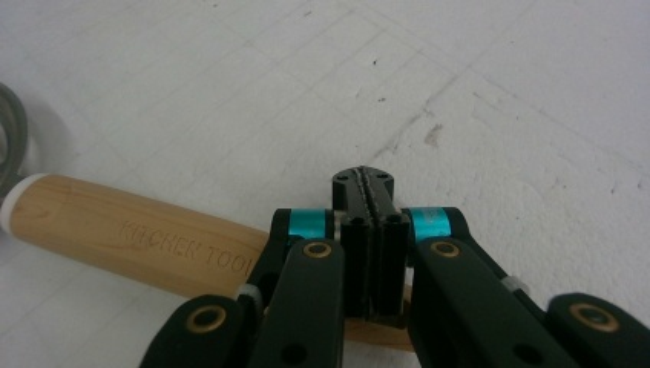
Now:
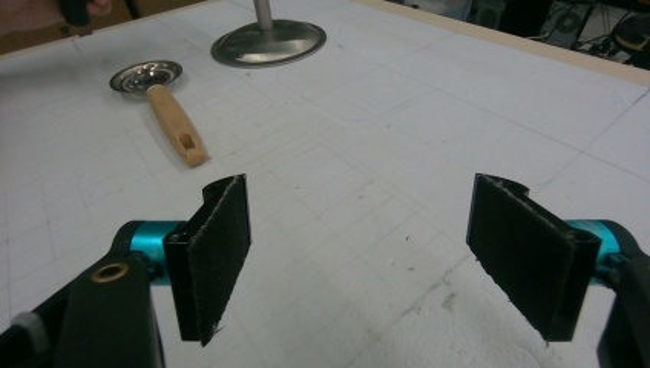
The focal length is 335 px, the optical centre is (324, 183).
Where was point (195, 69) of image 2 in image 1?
out of view
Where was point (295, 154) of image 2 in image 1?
out of view
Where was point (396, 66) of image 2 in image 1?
out of view
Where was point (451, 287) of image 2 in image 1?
[435, 118]
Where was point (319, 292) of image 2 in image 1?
[259, 138]
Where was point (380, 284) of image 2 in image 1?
[343, 121]
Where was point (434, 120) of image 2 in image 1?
out of view
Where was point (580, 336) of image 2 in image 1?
[587, 160]
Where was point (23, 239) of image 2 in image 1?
out of view
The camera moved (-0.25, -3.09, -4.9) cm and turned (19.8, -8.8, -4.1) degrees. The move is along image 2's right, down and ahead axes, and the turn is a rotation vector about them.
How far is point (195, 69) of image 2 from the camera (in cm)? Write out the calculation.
Match in image 1: out of view, so can't triangulate
Estimated depth ~ 38.7 cm
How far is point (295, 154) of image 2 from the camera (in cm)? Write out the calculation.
Match in image 1: out of view, so can't triangulate
Estimated depth ~ 26.1 cm
